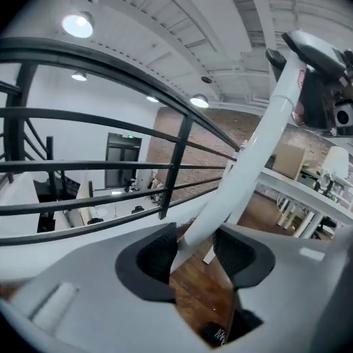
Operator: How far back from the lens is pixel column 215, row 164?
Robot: 368 cm
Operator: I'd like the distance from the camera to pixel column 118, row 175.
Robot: 575 cm
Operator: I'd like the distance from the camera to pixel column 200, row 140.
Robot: 397 cm
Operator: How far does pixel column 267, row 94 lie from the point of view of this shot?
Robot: 181 cm
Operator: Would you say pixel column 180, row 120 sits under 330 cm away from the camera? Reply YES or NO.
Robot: NO
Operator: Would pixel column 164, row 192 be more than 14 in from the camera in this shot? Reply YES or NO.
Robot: YES
